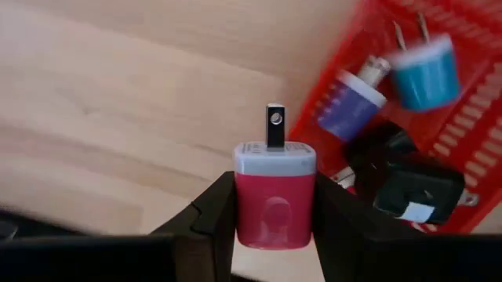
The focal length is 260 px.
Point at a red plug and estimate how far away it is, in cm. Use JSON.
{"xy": [274, 195], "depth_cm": 8.4}
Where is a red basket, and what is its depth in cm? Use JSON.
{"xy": [463, 149], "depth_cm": 17.1}
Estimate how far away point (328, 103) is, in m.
0.151
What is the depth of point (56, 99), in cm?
20.2
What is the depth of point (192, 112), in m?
0.192
